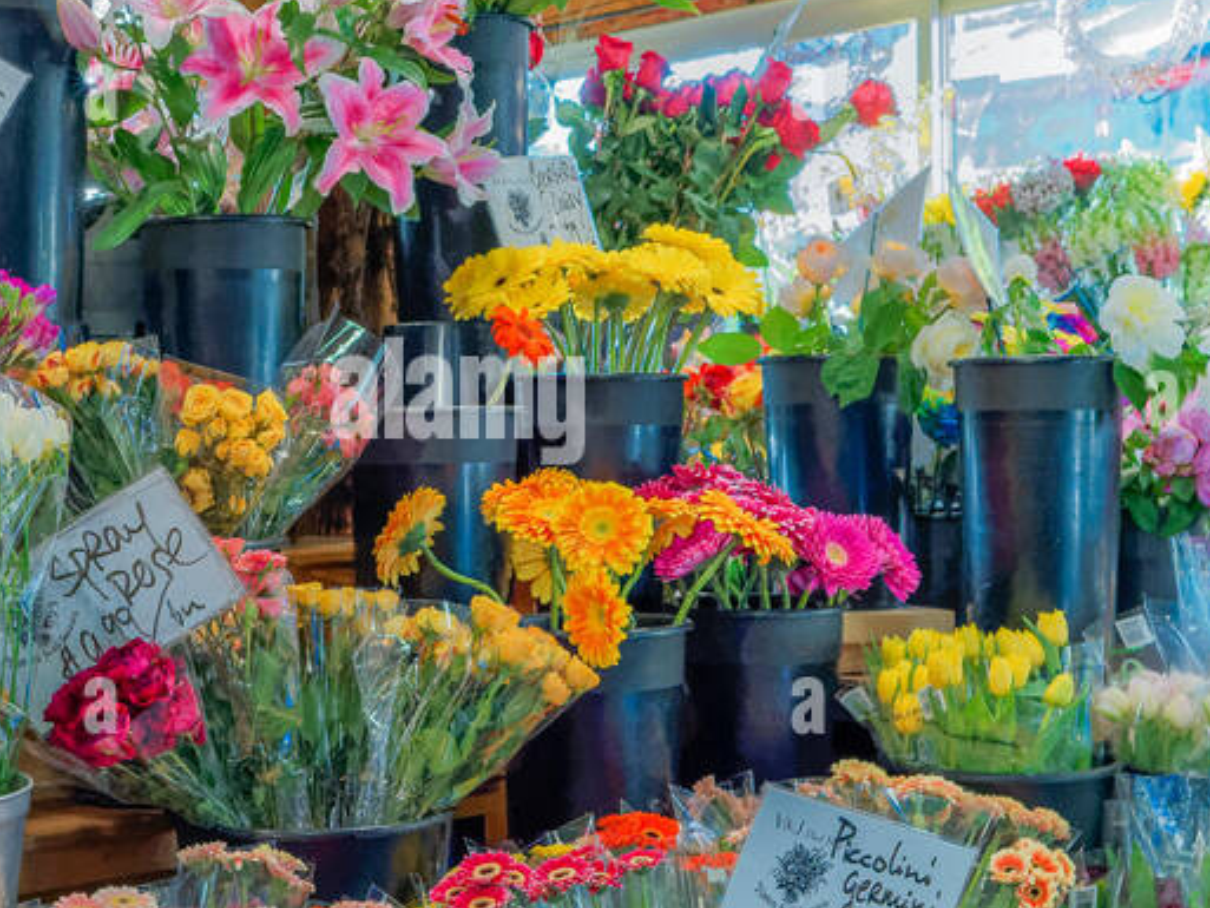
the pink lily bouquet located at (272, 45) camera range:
215.1 cm
